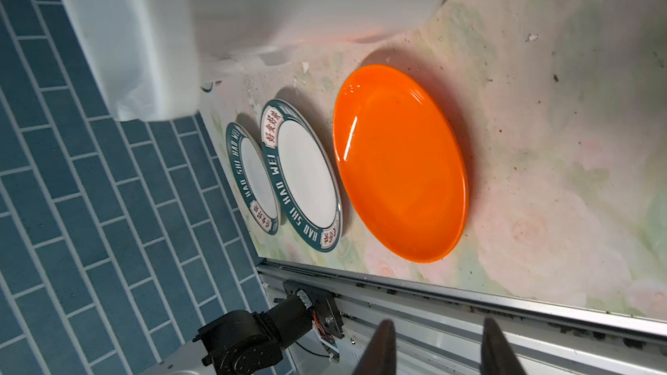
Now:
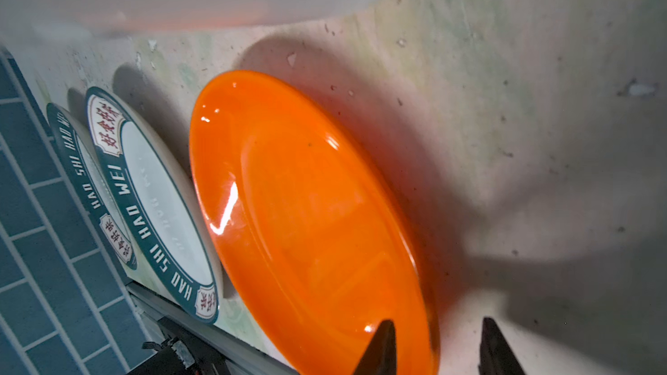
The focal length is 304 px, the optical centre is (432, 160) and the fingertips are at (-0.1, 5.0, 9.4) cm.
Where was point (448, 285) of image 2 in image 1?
[472, 164]
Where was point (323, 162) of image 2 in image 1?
[406, 108]
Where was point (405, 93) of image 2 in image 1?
[443, 63]
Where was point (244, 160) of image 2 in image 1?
[364, 113]
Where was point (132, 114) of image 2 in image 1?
[293, 109]
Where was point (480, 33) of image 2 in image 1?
[472, 27]
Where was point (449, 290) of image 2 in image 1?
[473, 167]
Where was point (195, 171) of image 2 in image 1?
[335, 126]
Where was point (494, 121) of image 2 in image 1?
[482, 66]
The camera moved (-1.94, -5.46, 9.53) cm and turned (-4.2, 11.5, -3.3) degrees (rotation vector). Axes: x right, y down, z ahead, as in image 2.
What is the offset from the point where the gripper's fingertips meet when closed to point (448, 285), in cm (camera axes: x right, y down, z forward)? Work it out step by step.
Same point in image 1: (472, 164)
Lens distortion: small
With the camera's turn undone = (472, 164) rotated by (4.2, -11.5, 3.3) degrees = (411, 142)
Disparity in y = 142 − 285 = -143 px
Pixels from centre = 142 − 160 = -18 px
Depth = (focal length × move down − pixels from centre × move ahead) ÷ disparity = (304 × (-5.46) − (-18) × 9.53) ÷ (-143) = (-1659.84 − (-171.54)) ÷ (-143) = -1488.3 ÷ (-143) = 10.4 cm
Right of the camera ≈ 0.5 cm
Down from the camera ≈ 4.0 cm
From the fingertips = (right, down, depth) − fingertips = (0.5, 4.0, 10.4) − (-0.1, 5.0, 9.4) = (0.6, -1.0, 1.0) cm
Between the fingers? maybe
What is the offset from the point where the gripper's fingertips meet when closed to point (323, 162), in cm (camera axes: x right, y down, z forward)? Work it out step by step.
Same point in image 1: (406, 108)
Lens distortion: small
With the camera's turn undone = (406, 108) rotated by (4.2, -11.5, 3.3) degrees = (346, 79)
Disparity in y = 79 − 162 = -83 px
Pixels from centre = 79 − 160 = -81 px
Depth = (focal length × move down − pixels from centre × move ahead) ÷ disparity = (304 × (-5.46) − (-81) × 9.53) ÷ (-83) = (-1659.84 − (-771.93)) ÷ (-83) = -887.91 ÷ (-83) = 10.7 cm
Right of the camera = (x − centre x) × depth ÷ focal length = (323 − 432) × 10.7 ÷ 304 = -3.8 cm
Down from the camera = (y − centre y) × depth ÷ focal length = (162 − 160) × 10.7 ÷ 304 = 0.1 cm
From the fingertips = (right, down, depth) − fingertips = (-3.8, 0.1, 10.7) − (-0.1, 5.0, 9.4) = (-3.7, -4.9, 1.3) cm
Between the fingers? no
